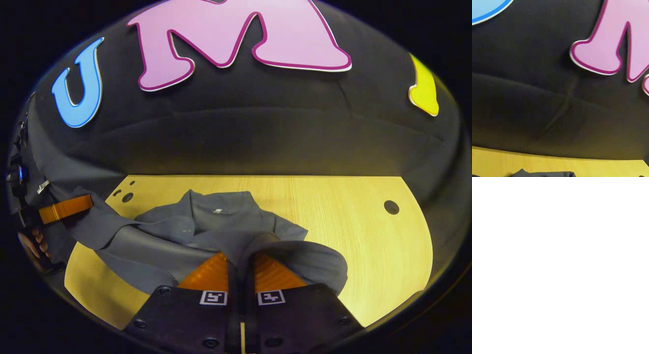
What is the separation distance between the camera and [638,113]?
412mm

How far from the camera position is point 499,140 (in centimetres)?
36.9

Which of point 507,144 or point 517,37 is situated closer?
point 517,37

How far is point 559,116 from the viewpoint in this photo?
359 millimetres

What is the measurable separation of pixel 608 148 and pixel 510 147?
1.035 feet

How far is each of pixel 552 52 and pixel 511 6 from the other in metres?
0.11

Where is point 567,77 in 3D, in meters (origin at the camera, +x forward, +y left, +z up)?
(0.308, -0.014, 0.022)

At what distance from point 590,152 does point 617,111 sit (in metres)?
0.20

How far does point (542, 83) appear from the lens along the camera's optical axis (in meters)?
0.30

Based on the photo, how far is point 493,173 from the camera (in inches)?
12.51

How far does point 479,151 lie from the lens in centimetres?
37.0

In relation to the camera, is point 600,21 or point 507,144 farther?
point 507,144

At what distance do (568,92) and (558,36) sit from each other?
4.90 inches

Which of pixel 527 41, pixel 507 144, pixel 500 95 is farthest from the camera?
pixel 507 144

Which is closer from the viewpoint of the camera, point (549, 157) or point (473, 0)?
point (473, 0)

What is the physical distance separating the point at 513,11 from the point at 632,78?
0.27 m

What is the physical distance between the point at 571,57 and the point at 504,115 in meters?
0.19

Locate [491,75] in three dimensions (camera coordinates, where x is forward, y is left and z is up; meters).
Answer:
(0.264, 0.114, 0.027)

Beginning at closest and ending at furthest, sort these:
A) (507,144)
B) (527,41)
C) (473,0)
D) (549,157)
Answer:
1. (473,0)
2. (527,41)
3. (507,144)
4. (549,157)

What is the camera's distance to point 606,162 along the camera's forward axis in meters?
0.55

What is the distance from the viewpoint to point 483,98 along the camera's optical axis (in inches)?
11.19

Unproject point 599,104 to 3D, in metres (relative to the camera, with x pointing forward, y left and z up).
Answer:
(0.363, -0.088, -0.035)

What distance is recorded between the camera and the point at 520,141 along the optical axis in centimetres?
38.7
